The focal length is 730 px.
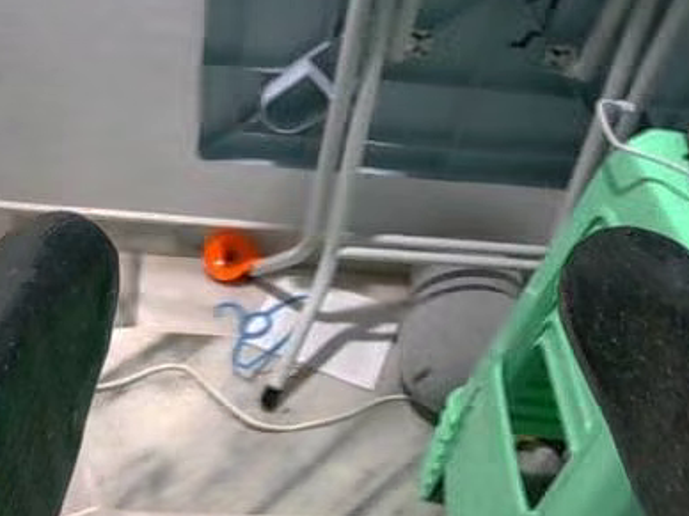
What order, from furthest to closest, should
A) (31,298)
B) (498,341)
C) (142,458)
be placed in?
(142,458) → (498,341) → (31,298)

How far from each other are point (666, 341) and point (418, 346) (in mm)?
1067

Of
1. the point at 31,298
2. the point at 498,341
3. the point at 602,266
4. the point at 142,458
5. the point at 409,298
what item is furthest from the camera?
the point at 409,298

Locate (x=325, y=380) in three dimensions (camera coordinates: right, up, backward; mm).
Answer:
(-31, -192, -1181)

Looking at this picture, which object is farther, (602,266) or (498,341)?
(498,341)

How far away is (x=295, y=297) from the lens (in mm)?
1305

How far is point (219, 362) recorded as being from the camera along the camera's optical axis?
1173 millimetres

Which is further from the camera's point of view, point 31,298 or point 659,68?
point 659,68

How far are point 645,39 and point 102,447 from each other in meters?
0.932

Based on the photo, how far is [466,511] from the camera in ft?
2.912

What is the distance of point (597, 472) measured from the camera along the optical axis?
0.623m

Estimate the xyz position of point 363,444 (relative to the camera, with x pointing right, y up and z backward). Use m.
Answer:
(0.026, -0.272, -1.104)

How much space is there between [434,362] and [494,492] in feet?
0.980

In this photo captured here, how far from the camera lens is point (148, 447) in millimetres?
1038

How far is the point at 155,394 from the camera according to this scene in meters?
1.107

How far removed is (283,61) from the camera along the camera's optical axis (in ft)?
3.264

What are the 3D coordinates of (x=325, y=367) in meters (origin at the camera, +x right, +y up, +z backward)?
(-0.032, -0.175, -1.199)

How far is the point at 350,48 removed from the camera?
3.006 feet

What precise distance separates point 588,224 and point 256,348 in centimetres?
63.9

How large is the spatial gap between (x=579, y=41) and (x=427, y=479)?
0.642 m

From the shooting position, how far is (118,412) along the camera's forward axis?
3.517ft

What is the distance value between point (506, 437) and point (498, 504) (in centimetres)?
7.1

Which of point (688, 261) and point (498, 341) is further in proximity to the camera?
point (498, 341)
